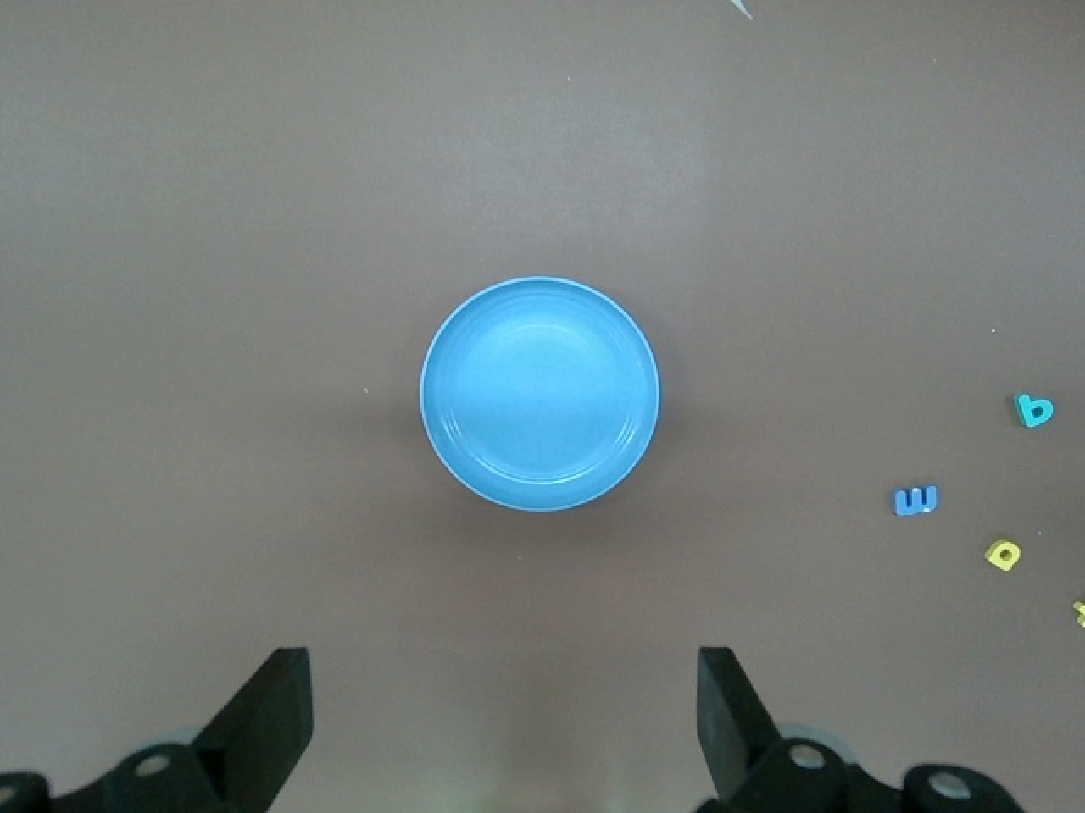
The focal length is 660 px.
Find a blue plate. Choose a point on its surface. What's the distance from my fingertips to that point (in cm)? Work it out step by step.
Where the fingertips would meet: pixel (506, 662), depth ≈ 16.4 cm
Blue plate: pixel (539, 392), depth ≈ 56.3 cm
Ahead = object depth - fingertip depth = 56.3 - 16.4 = 39.9 cm
Right of the fingertips ≈ 0.4 cm
Down from the fingertips ≈ -8.1 cm
Straight-line distance = √(ahead² + right² + down²) = √(39.9² + 0.4² + (-8.1)²) = 40.7 cm
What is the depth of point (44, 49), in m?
0.516
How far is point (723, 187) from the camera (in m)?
0.535
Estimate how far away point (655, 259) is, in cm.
54.7
